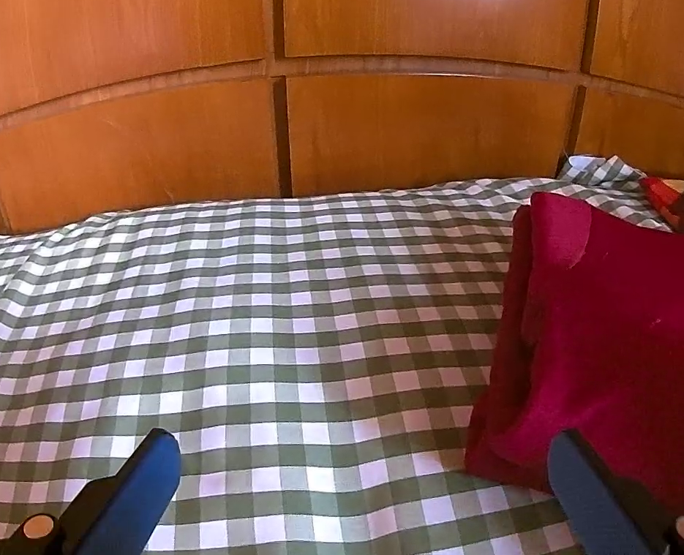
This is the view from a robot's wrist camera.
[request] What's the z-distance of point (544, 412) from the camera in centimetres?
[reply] 16.0 cm
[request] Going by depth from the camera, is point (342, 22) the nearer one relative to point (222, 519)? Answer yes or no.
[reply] no
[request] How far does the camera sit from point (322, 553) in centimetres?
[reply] 17.9 cm
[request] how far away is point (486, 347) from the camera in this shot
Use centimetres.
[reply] 28.8 cm
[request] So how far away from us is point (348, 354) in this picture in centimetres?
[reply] 28.5 cm
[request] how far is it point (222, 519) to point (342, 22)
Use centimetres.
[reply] 46.0 cm
